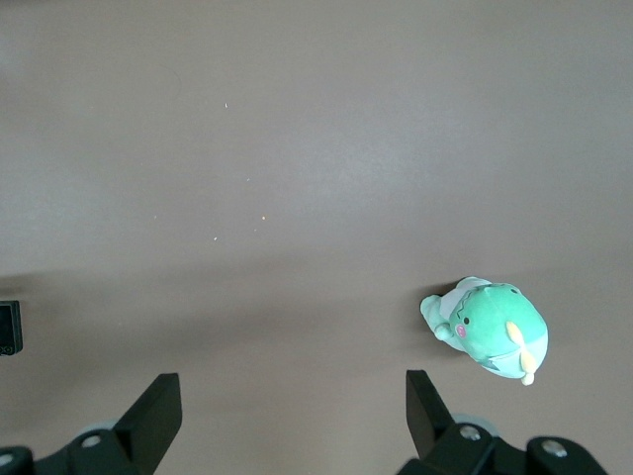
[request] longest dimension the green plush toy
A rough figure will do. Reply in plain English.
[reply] Approximately 147 millimetres.
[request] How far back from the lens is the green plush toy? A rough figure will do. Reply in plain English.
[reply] Estimated at 434 millimetres.
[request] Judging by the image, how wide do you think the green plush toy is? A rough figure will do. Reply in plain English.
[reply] I'd say 98 millimetres.
